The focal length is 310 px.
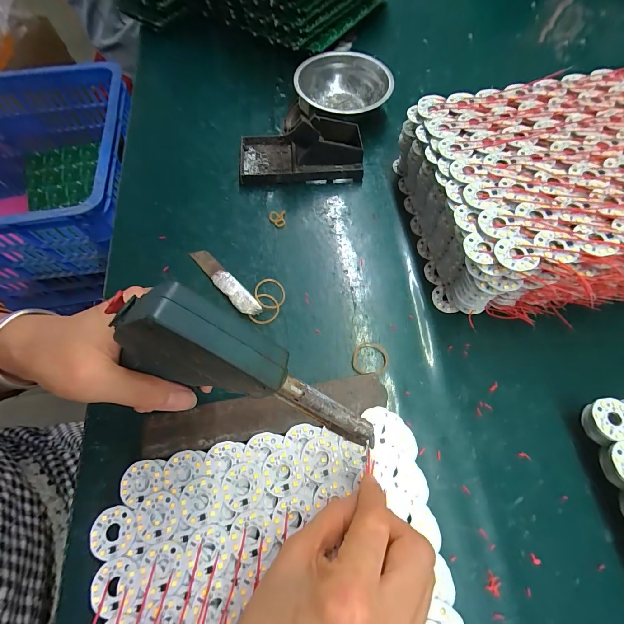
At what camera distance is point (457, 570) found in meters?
0.241

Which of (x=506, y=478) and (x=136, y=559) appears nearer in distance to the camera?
(x=136, y=559)

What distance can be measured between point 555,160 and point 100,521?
465mm

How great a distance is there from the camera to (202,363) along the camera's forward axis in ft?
0.547

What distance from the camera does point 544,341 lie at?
29.9 centimetres

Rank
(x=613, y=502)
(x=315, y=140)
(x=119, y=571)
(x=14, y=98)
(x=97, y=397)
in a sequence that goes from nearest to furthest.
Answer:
1. (x=97, y=397)
2. (x=119, y=571)
3. (x=613, y=502)
4. (x=315, y=140)
5. (x=14, y=98)

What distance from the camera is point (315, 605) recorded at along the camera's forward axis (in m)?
0.150

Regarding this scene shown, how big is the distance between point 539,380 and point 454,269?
125 millimetres

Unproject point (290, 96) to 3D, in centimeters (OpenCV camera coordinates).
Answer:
(-3.1, -31.1, 43.3)

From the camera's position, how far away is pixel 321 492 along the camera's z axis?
0.239 metres

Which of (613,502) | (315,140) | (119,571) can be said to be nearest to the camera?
(119,571)

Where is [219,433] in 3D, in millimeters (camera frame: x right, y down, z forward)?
(-75, 98, 259)

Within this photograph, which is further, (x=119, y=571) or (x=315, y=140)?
(x=315, y=140)

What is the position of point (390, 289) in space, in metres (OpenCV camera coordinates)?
(0.082, -0.024, 0.326)

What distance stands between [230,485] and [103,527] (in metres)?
0.090

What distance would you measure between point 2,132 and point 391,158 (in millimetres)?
876

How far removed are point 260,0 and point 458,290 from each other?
500mm

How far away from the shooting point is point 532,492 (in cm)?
26.0

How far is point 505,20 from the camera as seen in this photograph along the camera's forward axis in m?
0.697

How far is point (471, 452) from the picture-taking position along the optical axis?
0.887ft

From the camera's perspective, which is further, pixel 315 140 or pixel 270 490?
pixel 315 140

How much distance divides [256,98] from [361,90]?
15.3 cm

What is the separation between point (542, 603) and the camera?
0.771ft
